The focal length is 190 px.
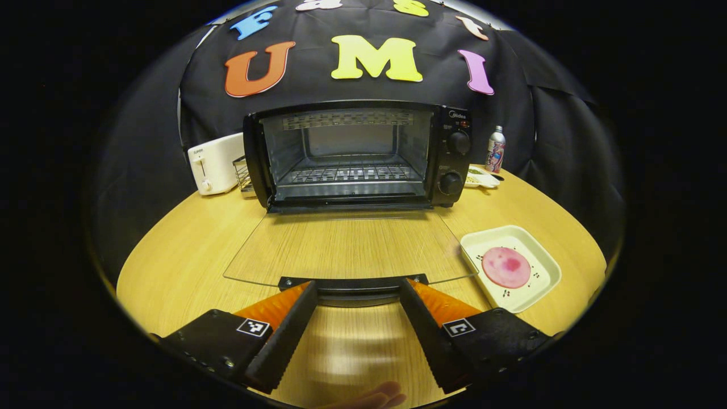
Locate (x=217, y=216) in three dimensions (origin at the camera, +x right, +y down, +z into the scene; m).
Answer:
(-0.324, 0.020, 0.311)

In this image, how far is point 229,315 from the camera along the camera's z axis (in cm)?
6.4

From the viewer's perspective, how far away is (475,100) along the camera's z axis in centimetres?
57.6

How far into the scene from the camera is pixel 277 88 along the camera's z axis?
491 millimetres

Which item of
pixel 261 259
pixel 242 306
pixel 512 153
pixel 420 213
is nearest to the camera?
pixel 242 306

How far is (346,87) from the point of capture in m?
0.543

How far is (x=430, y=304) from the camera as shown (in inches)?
3.91

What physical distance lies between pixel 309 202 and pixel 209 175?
33.6 cm

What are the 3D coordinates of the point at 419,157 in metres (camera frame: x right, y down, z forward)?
(0.104, -0.106, 0.305)

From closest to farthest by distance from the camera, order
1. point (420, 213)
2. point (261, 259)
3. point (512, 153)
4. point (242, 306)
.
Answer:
point (242, 306) → point (261, 259) → point (420, 213) → point (512, 153)

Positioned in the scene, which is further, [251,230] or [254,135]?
[251,230]

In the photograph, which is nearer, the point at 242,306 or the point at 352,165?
the point at 242,306

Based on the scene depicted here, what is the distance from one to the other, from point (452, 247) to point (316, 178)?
0.905ft

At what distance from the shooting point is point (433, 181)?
0.923 feet

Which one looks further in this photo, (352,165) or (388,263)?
(352,165)

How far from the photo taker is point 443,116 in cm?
21.3

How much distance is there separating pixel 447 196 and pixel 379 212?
0.125 meters

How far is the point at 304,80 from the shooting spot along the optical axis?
498mm

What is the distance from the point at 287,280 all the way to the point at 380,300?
4.02 inches

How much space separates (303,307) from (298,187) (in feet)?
0.814

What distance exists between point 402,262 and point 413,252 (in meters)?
0.025

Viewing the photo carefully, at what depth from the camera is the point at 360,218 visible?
302mm

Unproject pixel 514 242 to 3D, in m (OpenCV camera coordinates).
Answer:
(0.260, 0.065, 0.222)
